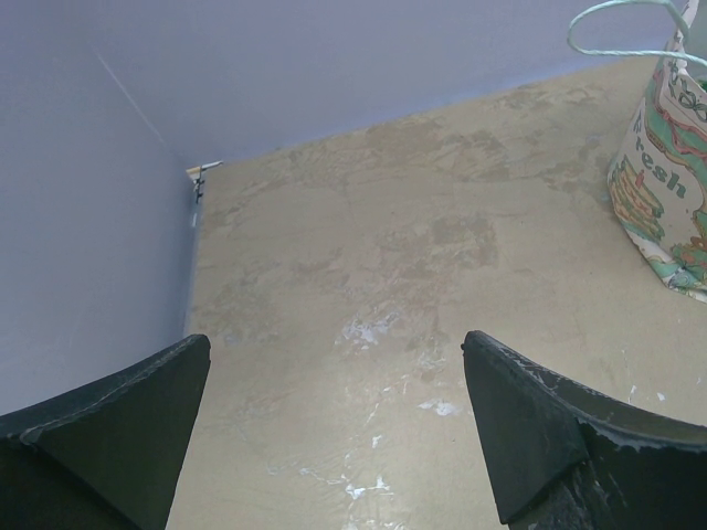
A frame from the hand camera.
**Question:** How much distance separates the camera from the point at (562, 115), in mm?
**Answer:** 591mm

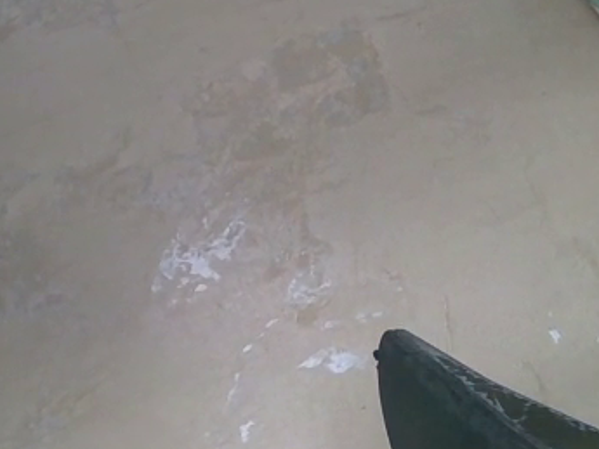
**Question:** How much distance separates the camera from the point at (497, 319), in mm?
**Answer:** 419mm

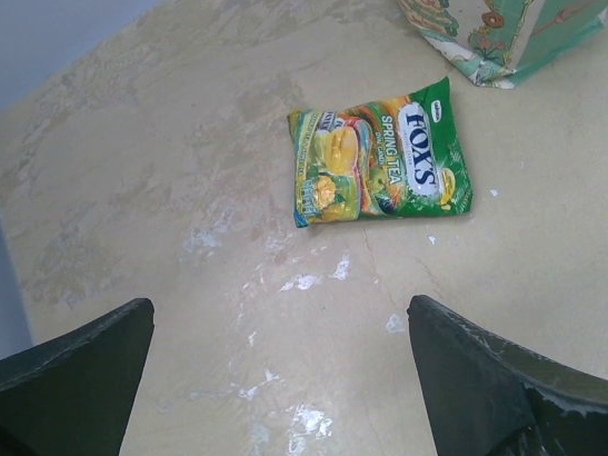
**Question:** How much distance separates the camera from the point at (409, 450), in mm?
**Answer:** 349mm

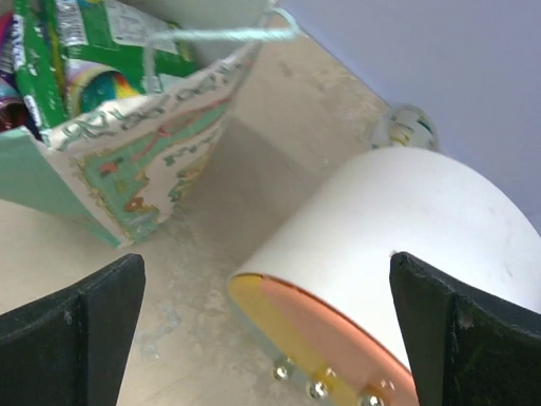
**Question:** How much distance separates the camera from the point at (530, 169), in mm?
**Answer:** 606mm

